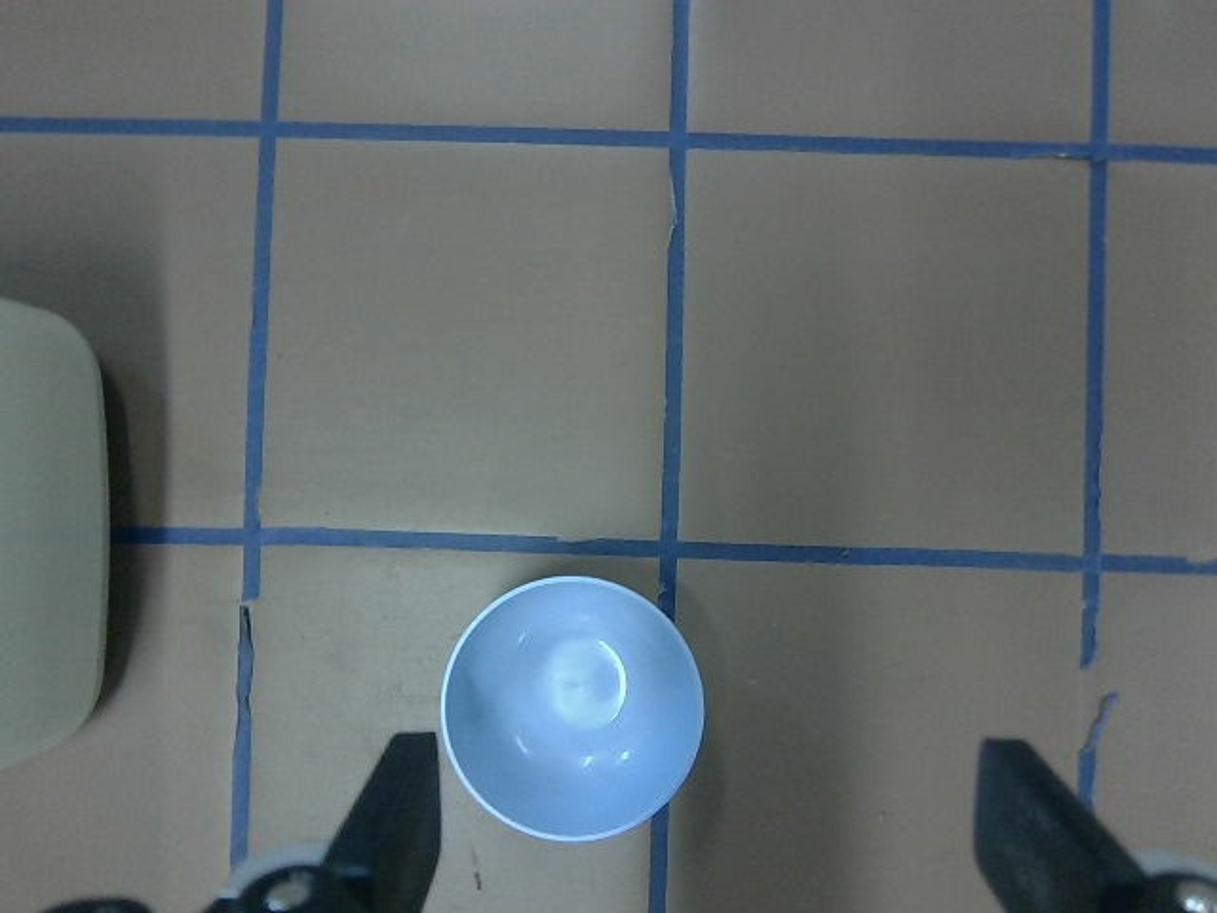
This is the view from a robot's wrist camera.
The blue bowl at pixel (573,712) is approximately 140 mm in width.
